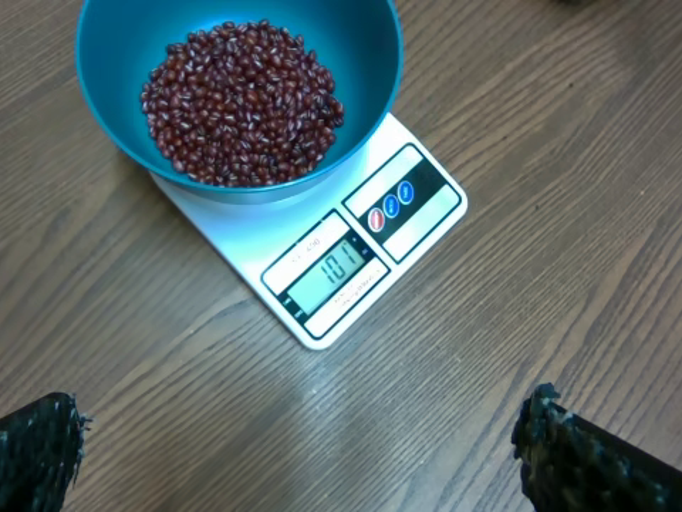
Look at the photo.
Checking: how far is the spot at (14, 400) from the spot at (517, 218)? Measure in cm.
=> 35.6 cm.
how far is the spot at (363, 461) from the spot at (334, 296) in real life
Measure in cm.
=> 10.4 cm.
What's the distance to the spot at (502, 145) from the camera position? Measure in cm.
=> 35.8 cm.
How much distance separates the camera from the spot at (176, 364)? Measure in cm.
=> 28.5 cm.
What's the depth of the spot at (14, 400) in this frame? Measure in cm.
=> 26.6 cm.
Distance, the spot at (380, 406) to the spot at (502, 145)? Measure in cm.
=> 21.2 cm.
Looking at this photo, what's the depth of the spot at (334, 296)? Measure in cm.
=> 29.4 cm.
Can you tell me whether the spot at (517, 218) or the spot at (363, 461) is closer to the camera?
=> The spot at (363, 461).
